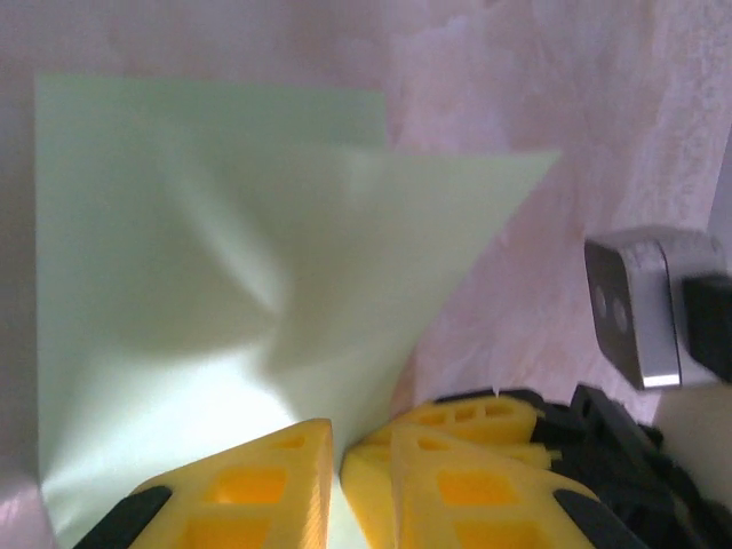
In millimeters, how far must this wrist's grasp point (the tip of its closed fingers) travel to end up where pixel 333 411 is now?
48

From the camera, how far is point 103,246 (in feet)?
0.284

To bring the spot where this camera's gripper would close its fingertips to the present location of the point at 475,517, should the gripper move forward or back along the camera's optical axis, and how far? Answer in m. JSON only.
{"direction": "back", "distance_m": 0.036}

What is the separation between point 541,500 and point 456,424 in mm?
92

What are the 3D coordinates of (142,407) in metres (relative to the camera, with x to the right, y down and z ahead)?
(-0.047, 0.028, 0.098)

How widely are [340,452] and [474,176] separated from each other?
0.109 m

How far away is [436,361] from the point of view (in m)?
0.175

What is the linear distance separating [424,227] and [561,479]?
0.326 ft

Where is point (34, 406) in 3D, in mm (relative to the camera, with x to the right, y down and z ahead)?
(-61, 24, 84)

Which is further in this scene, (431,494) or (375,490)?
(375,490)

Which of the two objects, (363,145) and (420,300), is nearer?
(363,145)

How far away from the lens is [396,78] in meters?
0.131

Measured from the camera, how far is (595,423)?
148 millimetres

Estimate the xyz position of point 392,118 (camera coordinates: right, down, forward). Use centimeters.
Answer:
(1.0, -4.7, 13.3)

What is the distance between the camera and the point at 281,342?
0.121 metres

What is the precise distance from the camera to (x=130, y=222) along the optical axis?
0.089 m

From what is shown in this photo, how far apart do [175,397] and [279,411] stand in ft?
0.104

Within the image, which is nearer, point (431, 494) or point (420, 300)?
point (431, 494)

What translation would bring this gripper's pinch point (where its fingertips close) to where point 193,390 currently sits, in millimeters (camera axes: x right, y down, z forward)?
(-40, -8, 12)

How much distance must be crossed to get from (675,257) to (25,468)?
5.91 inches

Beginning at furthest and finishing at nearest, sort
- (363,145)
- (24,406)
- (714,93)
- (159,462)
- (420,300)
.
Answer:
1. (714,93)
2. (420,300)
3. (363,145)
4. (159,462)
5. (24,406)

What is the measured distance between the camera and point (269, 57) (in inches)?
4.02

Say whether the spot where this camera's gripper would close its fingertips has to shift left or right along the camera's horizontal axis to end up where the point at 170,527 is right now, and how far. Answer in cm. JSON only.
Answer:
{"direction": "left", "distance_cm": 2.4}

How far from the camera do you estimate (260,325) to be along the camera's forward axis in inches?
4.54

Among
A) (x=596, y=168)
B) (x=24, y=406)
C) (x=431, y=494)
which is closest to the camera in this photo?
(x=431, y=494)

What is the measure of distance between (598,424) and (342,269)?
9.9 centimetres

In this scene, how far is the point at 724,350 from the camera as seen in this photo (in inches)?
4.13
